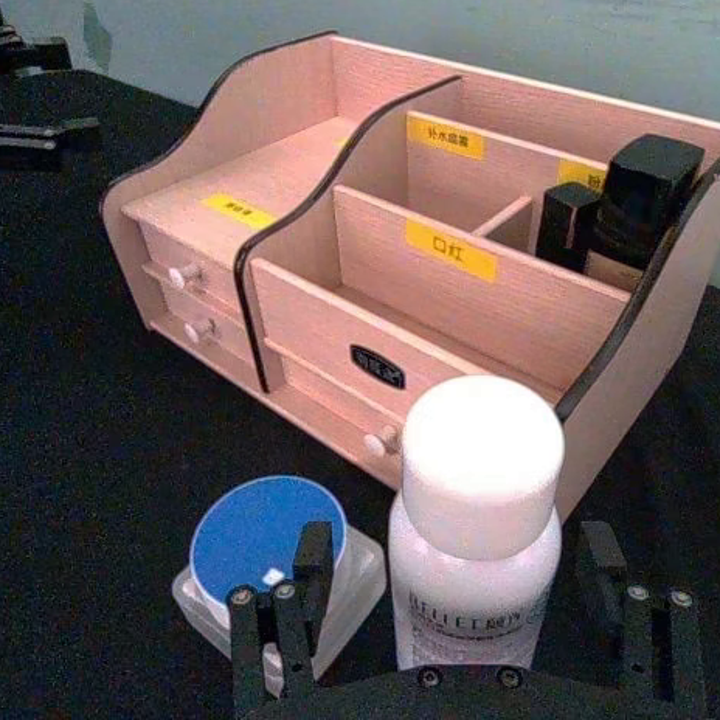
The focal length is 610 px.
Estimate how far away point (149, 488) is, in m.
0.293
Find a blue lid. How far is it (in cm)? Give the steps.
Position in the image: (247, 537)
Edges: (191, 558), (340, 507)
Size in the image = √((340 - 191)² + (558 - 507)²) = 157 px
Actual size ≈ 5.2 cm
Distance = focal length · actual size / size in the image = 610 · 5.2 / 157 = 20.2 cm
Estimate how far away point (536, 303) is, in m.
0.261
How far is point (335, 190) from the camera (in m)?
0.304
